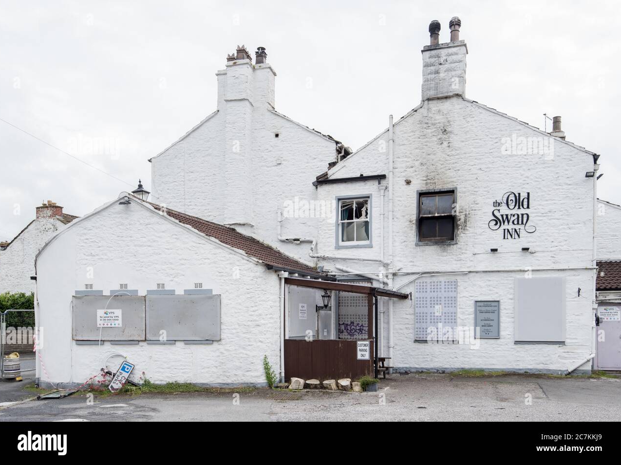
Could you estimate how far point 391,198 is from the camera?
59.8 ft

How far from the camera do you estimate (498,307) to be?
17116 mm

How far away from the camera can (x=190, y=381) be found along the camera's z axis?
47.0ft

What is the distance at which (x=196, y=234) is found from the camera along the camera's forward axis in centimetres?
1464

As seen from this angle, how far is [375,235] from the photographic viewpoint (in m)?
18.4

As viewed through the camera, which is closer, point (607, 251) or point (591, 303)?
point (591, 303)

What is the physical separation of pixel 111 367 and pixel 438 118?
11767 millimetres

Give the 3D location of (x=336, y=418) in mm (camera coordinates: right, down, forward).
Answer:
(468, 3305, 10430)

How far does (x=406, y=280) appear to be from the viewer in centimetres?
1802

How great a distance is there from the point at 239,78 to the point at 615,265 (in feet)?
46.6

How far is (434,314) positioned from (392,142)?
5466mm

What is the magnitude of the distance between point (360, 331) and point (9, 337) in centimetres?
1530

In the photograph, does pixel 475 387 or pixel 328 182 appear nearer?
pixel 475 387

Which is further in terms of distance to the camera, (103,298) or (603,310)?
(603,310)

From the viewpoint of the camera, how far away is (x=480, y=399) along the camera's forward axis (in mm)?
12614

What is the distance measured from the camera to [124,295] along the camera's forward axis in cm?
1482

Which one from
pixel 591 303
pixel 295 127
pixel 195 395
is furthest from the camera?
pixel 295 127

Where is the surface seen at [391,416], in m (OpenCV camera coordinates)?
(1.46, 3.31, 10.56)

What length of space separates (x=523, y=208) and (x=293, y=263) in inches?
275

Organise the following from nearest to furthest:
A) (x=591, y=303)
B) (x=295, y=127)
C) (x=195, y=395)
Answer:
(x=195, y=395) → (x=591, y=303) → (x=295, y=127)

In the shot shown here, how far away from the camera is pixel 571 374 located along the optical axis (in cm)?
1634

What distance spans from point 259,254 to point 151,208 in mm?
3192
